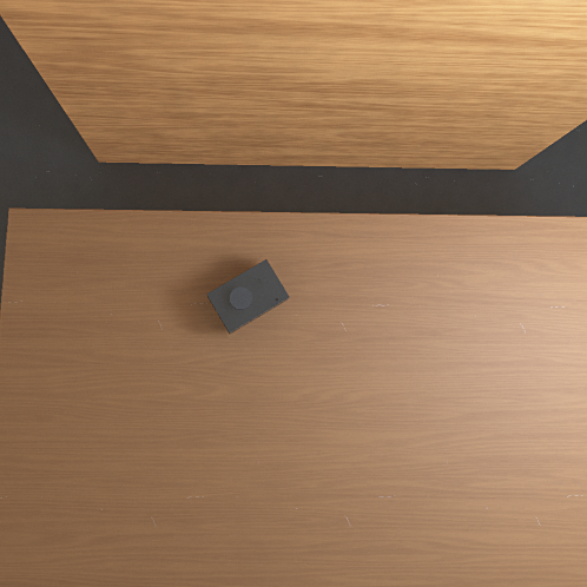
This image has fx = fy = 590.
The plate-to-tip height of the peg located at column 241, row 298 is 0.8 centimeters.
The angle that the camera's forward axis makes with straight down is 9°.
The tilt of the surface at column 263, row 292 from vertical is 90°.
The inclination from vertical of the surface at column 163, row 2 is 0°.
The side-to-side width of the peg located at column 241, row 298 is 4.0 centimeters.
